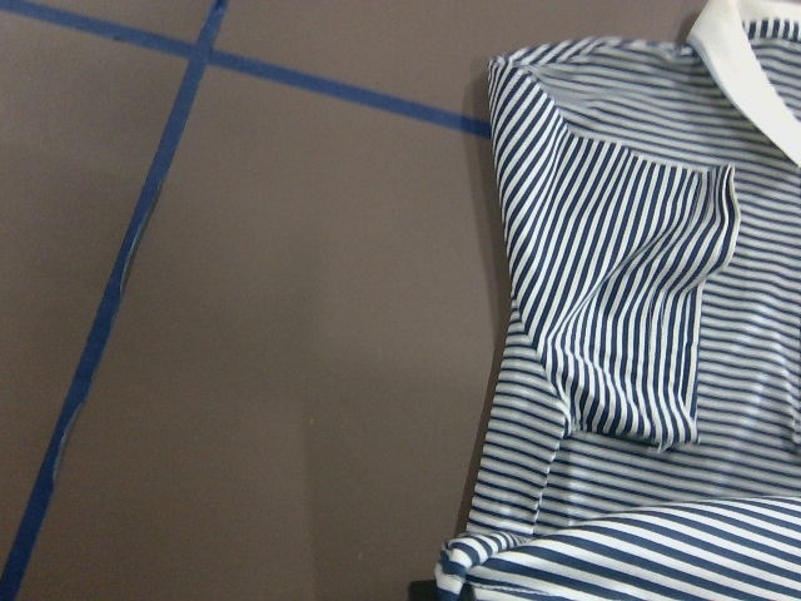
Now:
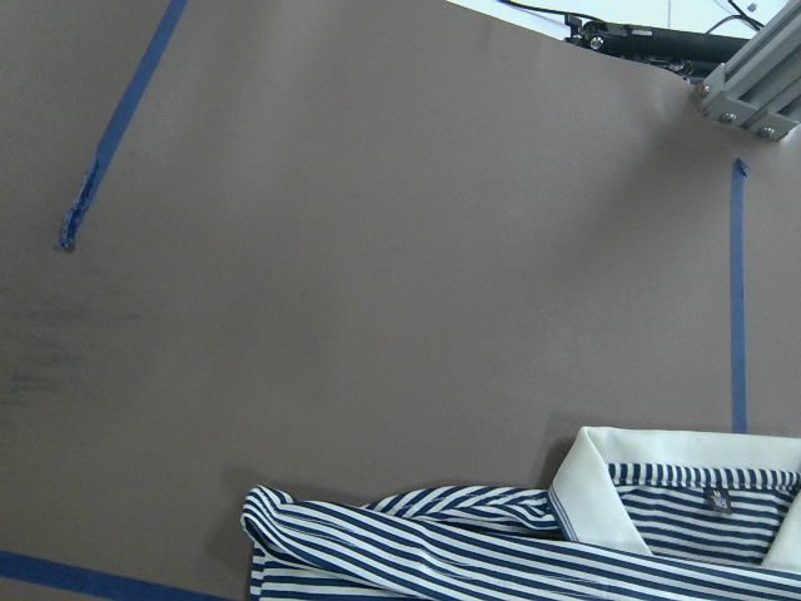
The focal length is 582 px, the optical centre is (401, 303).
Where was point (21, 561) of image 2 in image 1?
[272, 73]
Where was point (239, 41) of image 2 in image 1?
out of view
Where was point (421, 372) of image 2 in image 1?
out of view
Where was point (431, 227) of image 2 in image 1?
out of view
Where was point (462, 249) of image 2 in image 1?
out of view
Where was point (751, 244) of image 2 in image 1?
out of view
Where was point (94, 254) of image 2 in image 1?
out of view
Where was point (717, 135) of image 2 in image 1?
out of view
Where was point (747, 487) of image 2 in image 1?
out of view
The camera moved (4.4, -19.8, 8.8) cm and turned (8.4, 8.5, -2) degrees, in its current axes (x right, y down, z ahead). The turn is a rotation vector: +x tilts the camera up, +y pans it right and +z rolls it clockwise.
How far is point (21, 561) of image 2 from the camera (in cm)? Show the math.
Same point in image 1: (272, 73)
Lens distortion: small
Without the rotation = (272, 73) rotated by (-8.4, -8.5, 2) degrees = (193, 154)
Parallax in y = 154 - 561 = -407 px
Pixels from centre = 154 - 303 = -149 px
Depth = (focal length * move down - pixels from centre * move ahead) / parallax = (582 * (-19.8) - (-149) * 8.8) / (-407) = (-11523.6 - (-1311.2)) / (-407) = -10212.4 / (-407) = 25.1 cm
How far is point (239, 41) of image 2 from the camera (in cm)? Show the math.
Same point in image 1: out of view, so can't triangulate
Depth ~ 36.6 cm
